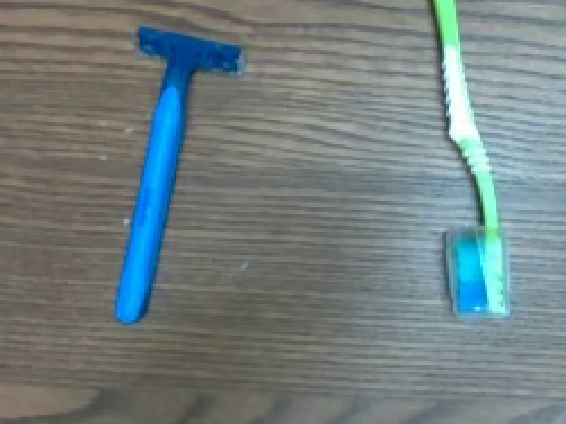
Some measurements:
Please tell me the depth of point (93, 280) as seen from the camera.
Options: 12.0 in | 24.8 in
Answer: 12.0 in
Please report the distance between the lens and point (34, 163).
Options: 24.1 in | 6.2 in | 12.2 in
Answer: 12.2 in
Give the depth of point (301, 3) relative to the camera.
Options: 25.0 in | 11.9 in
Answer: 11.9 in
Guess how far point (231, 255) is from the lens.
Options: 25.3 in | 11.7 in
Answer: 11.7 in
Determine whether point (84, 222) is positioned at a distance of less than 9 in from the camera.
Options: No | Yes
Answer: No
